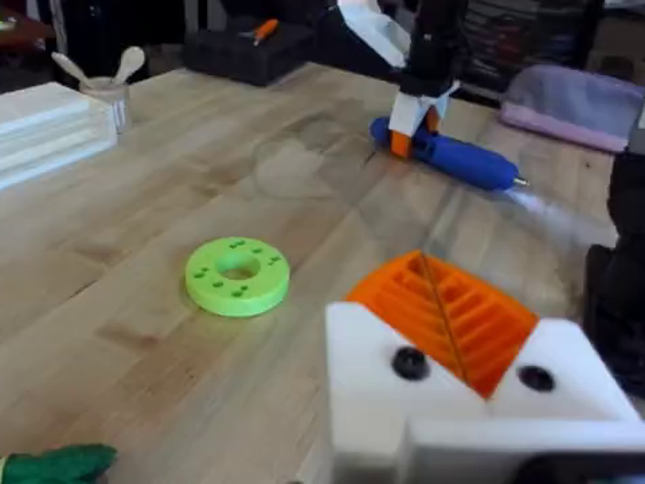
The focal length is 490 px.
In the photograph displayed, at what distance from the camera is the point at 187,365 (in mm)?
353

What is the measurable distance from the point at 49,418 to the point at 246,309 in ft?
0.51

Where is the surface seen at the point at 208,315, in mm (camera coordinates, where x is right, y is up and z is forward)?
(-93, -60, 395)

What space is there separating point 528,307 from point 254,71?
609 millimetres

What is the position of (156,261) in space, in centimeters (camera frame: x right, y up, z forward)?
(-15.3, -1.8, 44.4)

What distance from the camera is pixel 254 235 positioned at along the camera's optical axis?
1.633 ft

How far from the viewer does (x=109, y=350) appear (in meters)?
0.35

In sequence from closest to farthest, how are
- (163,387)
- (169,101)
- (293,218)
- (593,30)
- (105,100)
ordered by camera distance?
1. (163,387)
2. (293,218)
3. (105,100)
4. (169,101)
5. (593,30)

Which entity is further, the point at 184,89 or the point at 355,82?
the point at 355,82

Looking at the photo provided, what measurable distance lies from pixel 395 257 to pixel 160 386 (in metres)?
0.26

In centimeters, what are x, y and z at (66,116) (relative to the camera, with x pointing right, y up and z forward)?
(-30.5, 15.0, 57.1)

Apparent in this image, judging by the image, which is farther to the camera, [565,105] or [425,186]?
[565,105]

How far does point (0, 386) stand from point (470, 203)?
512 millimetres

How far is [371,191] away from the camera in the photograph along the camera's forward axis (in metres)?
0.60

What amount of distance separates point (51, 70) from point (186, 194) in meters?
2.64

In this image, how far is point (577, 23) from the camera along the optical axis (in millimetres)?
1669

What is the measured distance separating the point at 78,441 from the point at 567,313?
41.3 centimetres

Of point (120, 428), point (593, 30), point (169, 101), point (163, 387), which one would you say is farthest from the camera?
point (593, 30)

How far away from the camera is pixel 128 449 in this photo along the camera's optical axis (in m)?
0.30

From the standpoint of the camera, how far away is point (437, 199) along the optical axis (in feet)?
1.99

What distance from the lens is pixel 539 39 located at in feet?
5.68

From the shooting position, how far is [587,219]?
0.61m

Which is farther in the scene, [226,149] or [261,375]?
[226,149]
